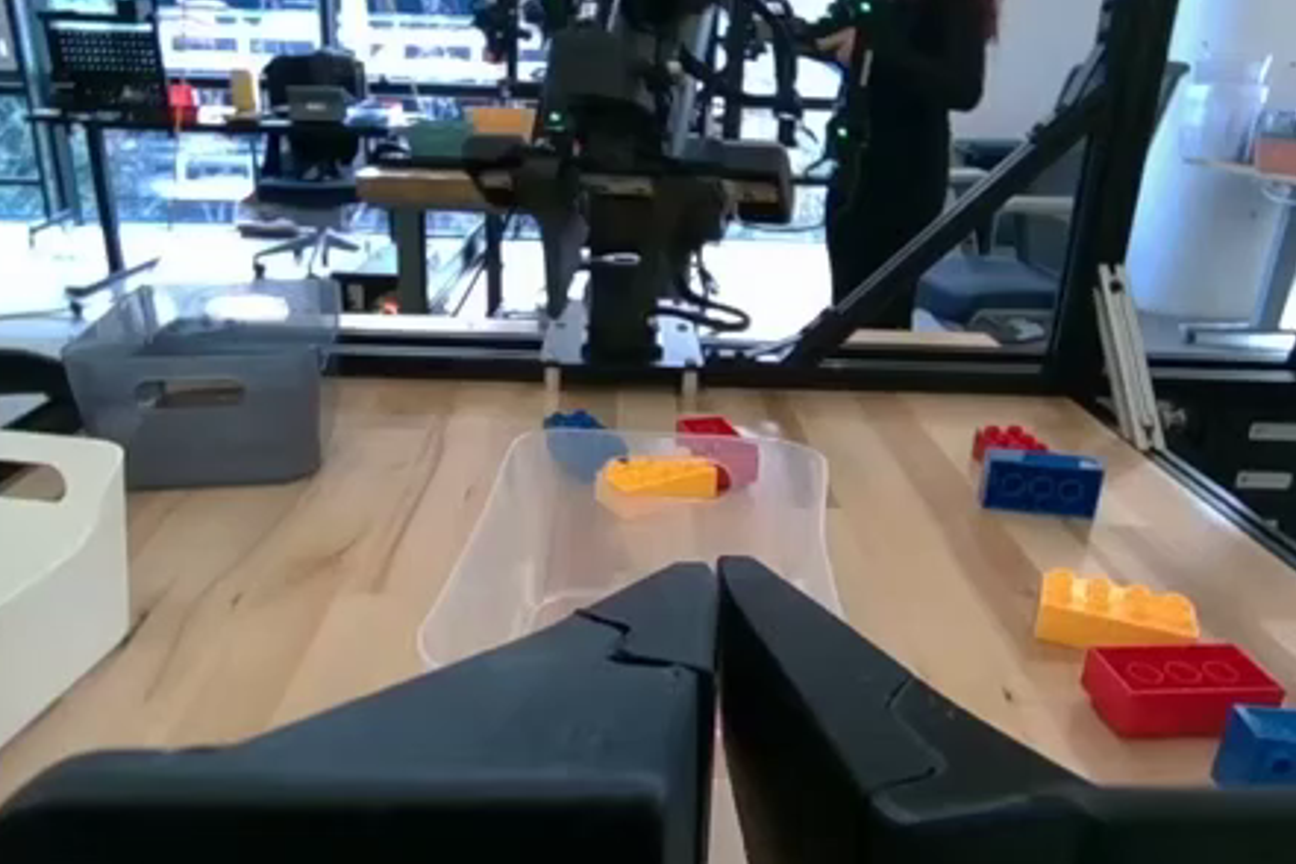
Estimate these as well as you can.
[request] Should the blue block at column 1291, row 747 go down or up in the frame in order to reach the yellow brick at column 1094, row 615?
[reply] up
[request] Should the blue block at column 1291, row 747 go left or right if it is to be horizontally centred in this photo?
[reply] left
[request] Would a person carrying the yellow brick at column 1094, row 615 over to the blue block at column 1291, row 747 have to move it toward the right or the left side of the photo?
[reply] right
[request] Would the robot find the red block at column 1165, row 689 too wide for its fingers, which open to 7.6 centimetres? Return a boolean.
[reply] false
